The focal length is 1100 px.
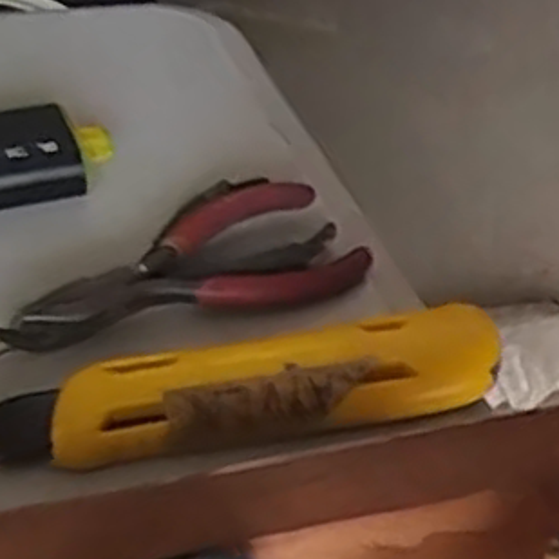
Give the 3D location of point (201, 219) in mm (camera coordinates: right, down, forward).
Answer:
(-25, -19, 355)

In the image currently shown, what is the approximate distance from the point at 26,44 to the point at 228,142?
115 mm

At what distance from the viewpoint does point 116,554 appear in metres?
0.22

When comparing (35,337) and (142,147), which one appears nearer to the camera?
(35,337)

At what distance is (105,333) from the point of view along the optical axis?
33.0cm

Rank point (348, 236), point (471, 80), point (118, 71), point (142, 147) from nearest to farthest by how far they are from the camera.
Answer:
point (348, 236) → point (142, 147) → point (118, 71) → point (471, 80)

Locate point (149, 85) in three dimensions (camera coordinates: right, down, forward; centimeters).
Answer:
(-5.4, -8.0, 45.8)

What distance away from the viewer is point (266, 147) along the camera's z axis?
1.376ft

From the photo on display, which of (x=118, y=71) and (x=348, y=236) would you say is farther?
(x=118, y=71)

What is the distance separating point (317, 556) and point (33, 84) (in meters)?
0.28

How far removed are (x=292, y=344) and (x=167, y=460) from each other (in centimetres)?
4.7

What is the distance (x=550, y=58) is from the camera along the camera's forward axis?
2283 millimetres

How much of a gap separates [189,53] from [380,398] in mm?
235

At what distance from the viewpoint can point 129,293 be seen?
1.073 ft

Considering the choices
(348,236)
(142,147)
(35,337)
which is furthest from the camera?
(142,147)

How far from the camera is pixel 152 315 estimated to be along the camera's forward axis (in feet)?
1.10

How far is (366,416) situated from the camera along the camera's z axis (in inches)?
11.83

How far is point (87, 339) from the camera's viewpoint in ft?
1.08

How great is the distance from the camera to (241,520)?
229mm

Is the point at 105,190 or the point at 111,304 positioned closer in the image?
the point at 111,304

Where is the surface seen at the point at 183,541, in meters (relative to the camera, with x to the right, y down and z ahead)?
(-0.020, 0.054, 0.224)

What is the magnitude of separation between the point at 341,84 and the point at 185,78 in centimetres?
171.8

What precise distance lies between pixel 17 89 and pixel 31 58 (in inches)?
1.12
